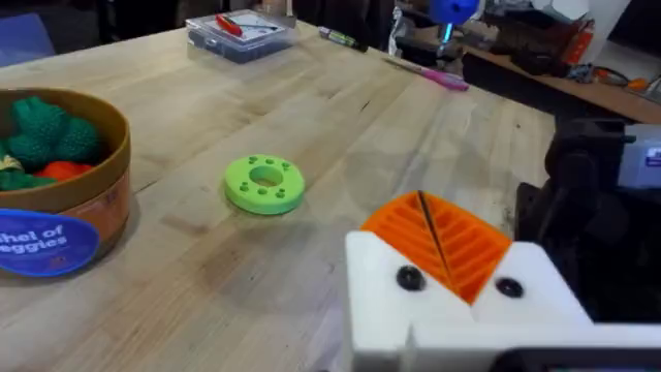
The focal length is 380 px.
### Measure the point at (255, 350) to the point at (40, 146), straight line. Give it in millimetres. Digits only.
229

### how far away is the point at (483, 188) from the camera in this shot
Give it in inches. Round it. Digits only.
21

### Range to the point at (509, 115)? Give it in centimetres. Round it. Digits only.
80

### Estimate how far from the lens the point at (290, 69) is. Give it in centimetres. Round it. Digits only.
73

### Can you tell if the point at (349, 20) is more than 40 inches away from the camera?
Yes.

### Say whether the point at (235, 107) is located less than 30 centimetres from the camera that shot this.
No.

